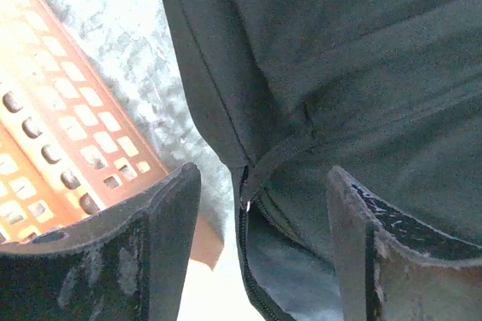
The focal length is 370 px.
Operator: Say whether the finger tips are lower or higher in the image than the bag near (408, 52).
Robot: Lower.
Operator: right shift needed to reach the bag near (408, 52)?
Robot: Yes.
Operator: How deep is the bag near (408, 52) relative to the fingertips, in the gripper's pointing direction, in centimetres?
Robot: 5.6
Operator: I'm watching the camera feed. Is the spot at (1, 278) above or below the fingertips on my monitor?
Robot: Below.
